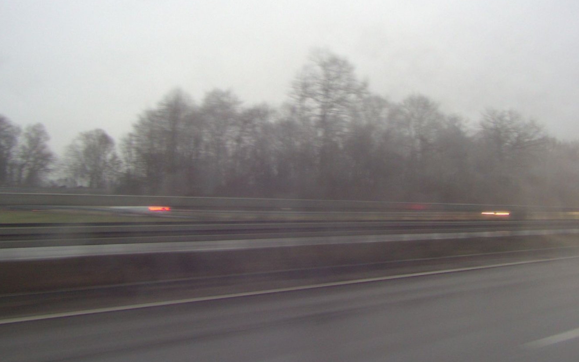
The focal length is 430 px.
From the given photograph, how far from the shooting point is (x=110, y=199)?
24.7 ft

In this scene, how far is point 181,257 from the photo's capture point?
7.77 metres

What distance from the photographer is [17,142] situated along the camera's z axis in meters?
6.69

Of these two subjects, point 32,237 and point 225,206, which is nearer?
point 32,237

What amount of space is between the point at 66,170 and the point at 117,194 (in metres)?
0.90

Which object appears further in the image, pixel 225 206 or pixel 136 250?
pixel 225 206

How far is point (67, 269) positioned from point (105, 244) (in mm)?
729

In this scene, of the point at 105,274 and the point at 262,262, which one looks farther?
the point at 262,262

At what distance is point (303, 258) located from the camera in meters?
9.01

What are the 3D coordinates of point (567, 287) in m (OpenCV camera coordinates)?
(4.89, 1.82, 7.75)

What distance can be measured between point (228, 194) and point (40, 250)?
11.7 feet

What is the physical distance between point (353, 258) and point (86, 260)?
5.43 metres

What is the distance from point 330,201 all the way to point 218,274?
153 inches

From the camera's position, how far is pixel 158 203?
808cm

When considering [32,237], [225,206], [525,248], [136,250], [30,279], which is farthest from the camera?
[525,248]

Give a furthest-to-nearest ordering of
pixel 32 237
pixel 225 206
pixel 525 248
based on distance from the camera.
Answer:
1. pixel 525 248
2. pixel 225 206
3. pixel 32 237

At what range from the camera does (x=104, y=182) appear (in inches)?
295

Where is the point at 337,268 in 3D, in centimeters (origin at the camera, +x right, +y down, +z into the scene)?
(99, 175, 901)

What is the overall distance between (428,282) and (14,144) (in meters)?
7.38

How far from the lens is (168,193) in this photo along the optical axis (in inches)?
322

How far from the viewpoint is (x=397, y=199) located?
1191 centimetres

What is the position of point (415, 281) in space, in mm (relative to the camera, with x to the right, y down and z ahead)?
(2319, 1778, 8002)

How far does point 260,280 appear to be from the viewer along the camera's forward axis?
799 cm
